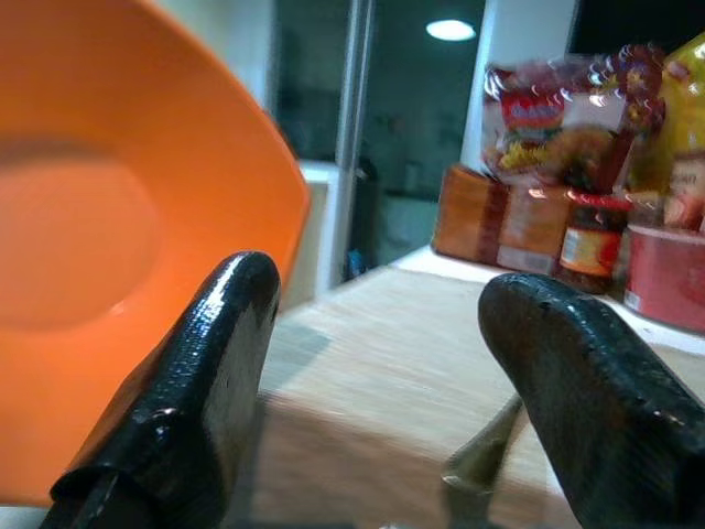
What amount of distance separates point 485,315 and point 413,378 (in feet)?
0.550

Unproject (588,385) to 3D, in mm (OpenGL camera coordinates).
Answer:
(35, -19, -66)

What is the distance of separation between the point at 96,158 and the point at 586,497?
0.728ft

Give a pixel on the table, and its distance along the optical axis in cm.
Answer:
[387, 374], 26.3 cm

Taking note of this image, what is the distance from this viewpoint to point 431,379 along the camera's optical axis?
260mm

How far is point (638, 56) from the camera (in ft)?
1.710

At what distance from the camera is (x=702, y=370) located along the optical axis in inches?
12.33

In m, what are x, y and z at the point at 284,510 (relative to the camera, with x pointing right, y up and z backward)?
(-0.034, -0.131, -0.231)

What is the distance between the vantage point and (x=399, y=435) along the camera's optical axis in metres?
0.206

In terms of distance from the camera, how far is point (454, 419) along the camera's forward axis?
0.224 metres

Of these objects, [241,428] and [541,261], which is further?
[541,261]

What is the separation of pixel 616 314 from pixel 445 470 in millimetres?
141

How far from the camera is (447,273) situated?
1.820ft

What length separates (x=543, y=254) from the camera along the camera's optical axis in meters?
0.579

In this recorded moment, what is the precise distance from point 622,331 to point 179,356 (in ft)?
0.217

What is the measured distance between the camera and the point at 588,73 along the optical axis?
55.3 cm

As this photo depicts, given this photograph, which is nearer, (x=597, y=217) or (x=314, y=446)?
(x=314, y=446)

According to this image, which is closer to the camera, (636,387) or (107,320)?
(636,387)
